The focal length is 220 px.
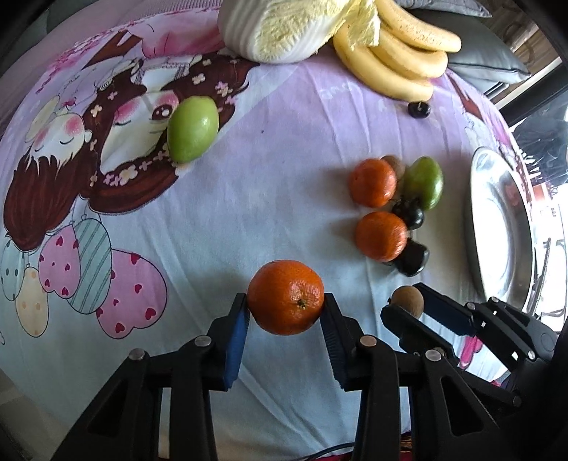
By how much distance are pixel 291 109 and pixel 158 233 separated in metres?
0.143

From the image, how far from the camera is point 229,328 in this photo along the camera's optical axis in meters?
0.082

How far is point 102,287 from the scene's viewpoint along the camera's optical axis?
0.117 meters

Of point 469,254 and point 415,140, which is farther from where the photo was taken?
point 415,140

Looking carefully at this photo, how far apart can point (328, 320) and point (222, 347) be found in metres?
0.048

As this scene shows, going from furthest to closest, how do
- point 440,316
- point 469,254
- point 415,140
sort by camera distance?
point 415,140 > point 469,254 > point 440,316

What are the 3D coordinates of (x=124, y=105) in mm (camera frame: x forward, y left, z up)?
(146, 149, 121)

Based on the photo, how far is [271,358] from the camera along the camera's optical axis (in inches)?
5.06

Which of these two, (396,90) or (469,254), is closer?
(469,254)

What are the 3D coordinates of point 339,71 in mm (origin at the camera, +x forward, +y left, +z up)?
(191, -60, 172)

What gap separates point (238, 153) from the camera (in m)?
0.155

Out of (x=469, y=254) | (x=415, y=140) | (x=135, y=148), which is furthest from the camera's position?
(x=415, y=140)

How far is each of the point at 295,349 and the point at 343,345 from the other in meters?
0.072

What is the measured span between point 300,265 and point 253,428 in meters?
0.128

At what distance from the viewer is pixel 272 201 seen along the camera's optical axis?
151 mm

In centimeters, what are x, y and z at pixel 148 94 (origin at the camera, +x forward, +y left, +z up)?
(15.3, 12.7, 13.0)

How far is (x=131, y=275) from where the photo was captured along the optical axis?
12.3cm

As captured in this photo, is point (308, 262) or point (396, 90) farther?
point (396, 90)

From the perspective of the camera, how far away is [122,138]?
0.143 meters

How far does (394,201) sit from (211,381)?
177mm

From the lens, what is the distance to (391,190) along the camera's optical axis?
0.145 m

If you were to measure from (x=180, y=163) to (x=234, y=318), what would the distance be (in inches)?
4.68

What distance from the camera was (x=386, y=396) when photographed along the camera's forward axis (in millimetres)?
46
